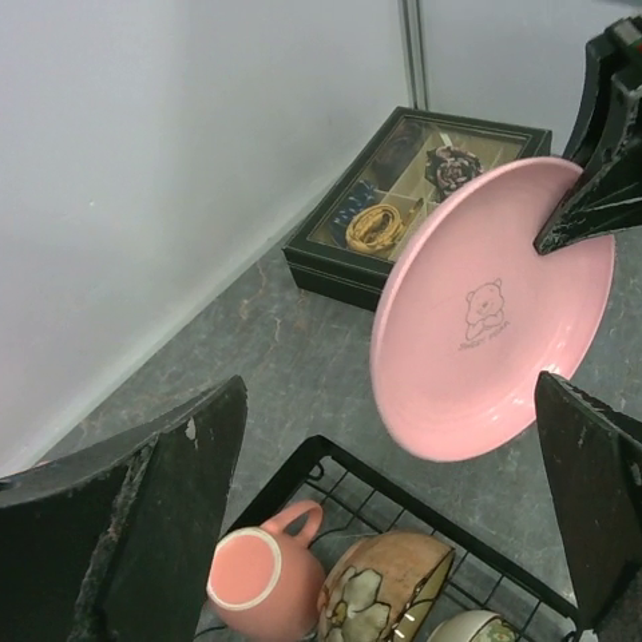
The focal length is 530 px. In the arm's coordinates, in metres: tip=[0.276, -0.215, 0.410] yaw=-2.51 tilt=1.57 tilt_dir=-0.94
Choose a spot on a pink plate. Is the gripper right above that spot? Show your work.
Pink plate: pixel (478, 313)
Spot straight below the gripper: (462, 613)
Error right in the picture ≈ 0.033 m
Error up in the picture ≈ 0.150 m
Picture right, in the arm's axes = (cos(yaw), sin(yaw)) = (cos(-2.51), sin(-2.51)) = (-0.807, -0.590)
Picture up, in the arm's axes = (-sin(yaw), cos(yaw)) = (0.590, -0.807)
Move = error right × picture right + error up × picture up = 0.033 × (-0.807, -0.590) + 0.150 × (0.590, -0.807) = (0.062, -0.141) m
Goal = tip + move = (0.276, -0.215) + (0.062, -0.141) = (0.338, -0.356) m
Length of the move = √(0.062² + (-0.141)²) = 0.154 m
Lined up (within 0.02 m)? 0.154 ≥ 0.02, so no
